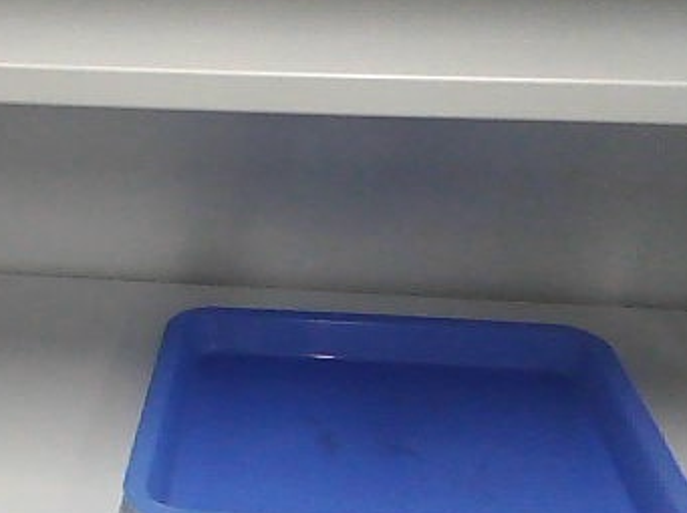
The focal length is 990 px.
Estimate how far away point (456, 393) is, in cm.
72.5
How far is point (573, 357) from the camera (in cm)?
75.7
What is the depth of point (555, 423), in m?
0.697
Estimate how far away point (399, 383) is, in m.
0.739
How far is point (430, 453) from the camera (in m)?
0.661
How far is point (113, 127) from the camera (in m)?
0.867
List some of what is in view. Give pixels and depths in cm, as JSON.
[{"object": "blue plastic tray", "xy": [440, 433], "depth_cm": 67.8}]
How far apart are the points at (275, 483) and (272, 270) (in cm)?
31.4
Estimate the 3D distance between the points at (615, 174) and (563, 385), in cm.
21.3
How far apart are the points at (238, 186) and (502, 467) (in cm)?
35.4
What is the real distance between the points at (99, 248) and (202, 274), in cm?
9.8
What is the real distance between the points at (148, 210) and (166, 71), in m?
0.424
